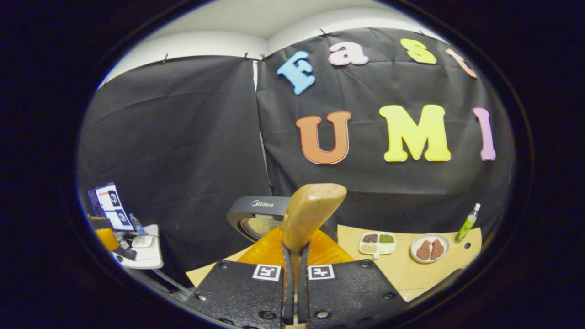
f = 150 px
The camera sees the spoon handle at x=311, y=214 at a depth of 82 millimetres.
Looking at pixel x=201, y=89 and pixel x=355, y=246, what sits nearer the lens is pixel x=355, y=246.
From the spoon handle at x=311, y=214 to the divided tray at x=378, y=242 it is 618 millimetres.
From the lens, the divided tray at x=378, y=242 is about 464 millimetres away.
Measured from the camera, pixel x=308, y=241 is 105 millimetres away.
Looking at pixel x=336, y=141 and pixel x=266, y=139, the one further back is pixel x=266, y=139.
